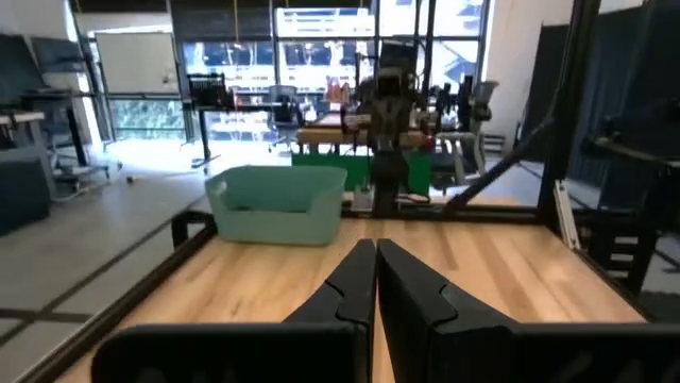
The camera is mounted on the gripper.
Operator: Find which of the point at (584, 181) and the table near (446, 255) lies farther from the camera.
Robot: The point at (584, 181)
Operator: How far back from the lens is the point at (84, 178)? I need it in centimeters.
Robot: 387.4 centimeters
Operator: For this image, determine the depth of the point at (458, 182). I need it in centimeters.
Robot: 242.0 centimeters
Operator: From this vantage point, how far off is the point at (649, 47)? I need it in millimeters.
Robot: 2668 millimeters
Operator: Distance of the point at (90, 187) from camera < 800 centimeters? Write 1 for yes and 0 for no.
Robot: 1
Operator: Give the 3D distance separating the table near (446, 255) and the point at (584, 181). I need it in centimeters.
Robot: 387.9 centimeters
